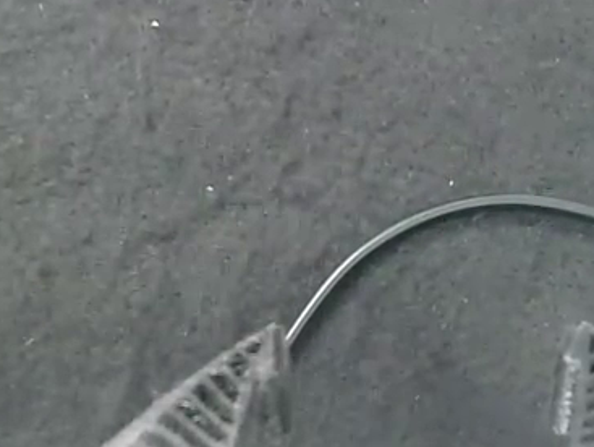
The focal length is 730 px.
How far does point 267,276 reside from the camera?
17.5 centimetres

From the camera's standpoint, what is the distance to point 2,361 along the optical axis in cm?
17.2

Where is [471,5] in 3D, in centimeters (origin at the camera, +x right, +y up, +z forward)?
(4.6, 5.7, 19.1)

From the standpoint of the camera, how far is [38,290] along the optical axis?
0.18m

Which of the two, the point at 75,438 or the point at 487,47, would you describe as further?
the point at 487,47

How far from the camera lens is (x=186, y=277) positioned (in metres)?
0.17

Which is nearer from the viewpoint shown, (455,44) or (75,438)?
(75,438)

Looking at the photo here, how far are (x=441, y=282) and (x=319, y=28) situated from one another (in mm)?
72

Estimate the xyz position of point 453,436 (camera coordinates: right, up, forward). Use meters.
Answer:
(0.036, -0.048, 0.163)

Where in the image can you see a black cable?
[496, 204]

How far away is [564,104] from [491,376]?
72 millimetres

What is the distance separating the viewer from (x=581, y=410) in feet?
0.35

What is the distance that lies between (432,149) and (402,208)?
1.7 centimetres

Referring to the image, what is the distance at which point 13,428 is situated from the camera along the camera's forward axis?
0.551 ft

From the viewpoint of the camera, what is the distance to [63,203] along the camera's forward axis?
0.18m

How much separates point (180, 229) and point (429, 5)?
8.6cm

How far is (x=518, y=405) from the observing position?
165mm
